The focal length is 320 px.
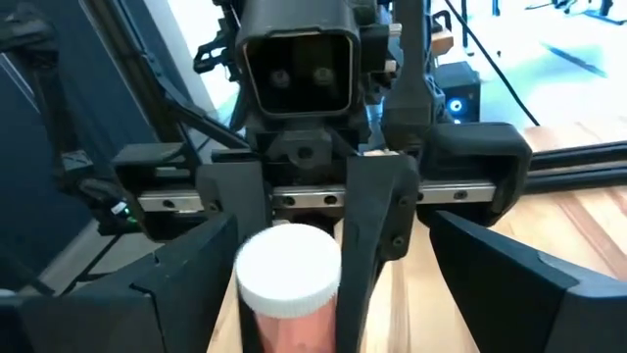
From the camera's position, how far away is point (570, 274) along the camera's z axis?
2.48 inches

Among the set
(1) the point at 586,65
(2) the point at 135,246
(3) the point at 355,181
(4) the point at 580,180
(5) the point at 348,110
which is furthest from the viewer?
(1) the point at 586,65

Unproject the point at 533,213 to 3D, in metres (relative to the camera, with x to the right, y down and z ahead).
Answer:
(0.281, 0.051, 0.399)

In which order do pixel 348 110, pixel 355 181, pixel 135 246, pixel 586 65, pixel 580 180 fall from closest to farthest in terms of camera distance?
pixel 355 181 < pixel 348 110 < pixel 580 180 < pixel 135 246 < pixel 586 65

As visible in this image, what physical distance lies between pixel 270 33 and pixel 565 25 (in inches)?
180.72

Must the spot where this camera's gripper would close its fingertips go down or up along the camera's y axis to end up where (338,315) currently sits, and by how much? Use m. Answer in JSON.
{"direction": "down", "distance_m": 0.025}

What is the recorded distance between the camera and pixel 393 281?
37.1 centimetres

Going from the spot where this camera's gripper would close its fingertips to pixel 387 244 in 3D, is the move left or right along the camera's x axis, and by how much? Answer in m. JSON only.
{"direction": "right", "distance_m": 0.024}

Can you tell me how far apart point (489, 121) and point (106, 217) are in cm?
231.2

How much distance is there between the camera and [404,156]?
125 millimetres

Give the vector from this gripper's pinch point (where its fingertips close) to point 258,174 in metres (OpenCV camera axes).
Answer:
(-0.032, -0.018, 0.019)

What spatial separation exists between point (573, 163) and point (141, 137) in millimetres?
3414

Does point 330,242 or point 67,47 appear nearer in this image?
point 330,242

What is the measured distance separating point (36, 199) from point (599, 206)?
2971mm

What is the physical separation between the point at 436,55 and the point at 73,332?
4.836ft

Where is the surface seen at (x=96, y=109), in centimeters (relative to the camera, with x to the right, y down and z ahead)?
(-185.3, -55.0, 272.1)

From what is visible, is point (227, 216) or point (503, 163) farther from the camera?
point (503, 163)

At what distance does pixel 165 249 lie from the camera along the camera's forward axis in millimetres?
77

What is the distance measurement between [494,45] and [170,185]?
4203 millimetres

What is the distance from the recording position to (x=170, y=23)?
3518 mm

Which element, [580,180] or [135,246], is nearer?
[580,180]

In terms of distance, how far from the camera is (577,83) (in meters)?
2.295

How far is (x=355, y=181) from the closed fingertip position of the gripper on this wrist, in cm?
2.2

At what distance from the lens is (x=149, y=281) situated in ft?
0.203

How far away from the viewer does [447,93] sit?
1.692 m

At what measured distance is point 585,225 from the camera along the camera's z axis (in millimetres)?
363

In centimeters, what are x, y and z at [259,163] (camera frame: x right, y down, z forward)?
(-2.1, -0.4, 13.0)
